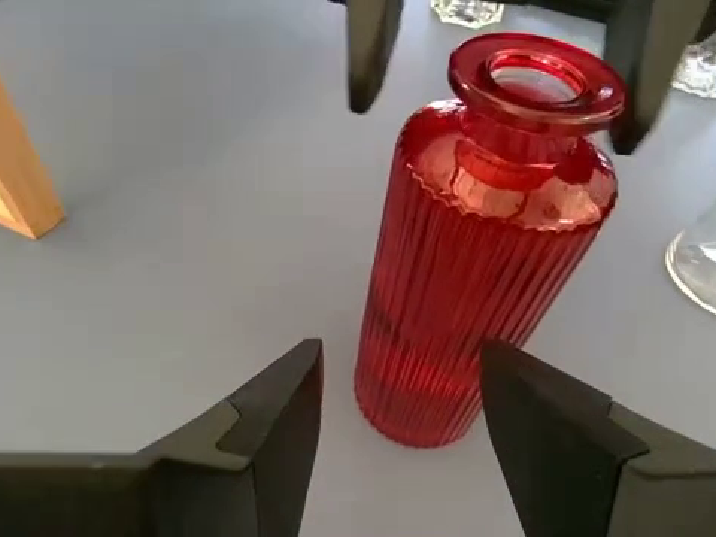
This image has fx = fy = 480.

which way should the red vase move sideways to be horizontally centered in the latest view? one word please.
left
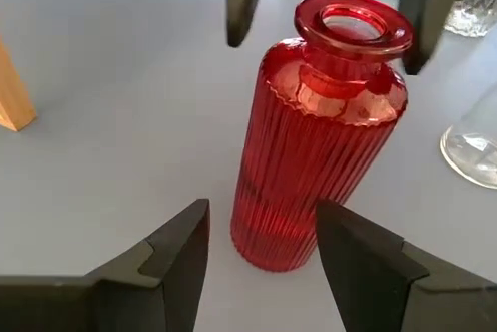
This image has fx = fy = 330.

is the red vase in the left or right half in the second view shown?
right
